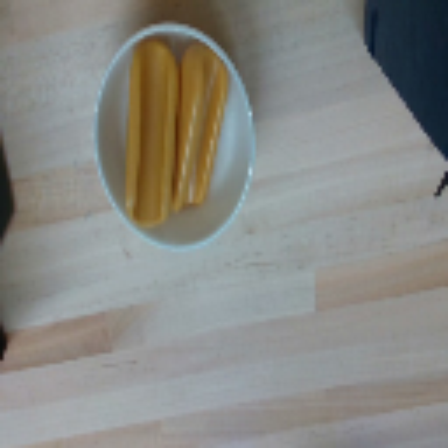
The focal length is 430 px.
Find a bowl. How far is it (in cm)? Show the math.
Position in the image: (190, 229)
Edge pixels: (96, 136), (253, 136)
Size in pixels = 253 - 96 = 157 px
Real size ≈ 11.8 cm
Depth = focal length · real size / size in pixels = 430 · 11.8 / 157 = 32.3 cm
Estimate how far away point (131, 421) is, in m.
0.458
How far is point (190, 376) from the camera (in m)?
0.436
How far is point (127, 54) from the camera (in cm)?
31.2
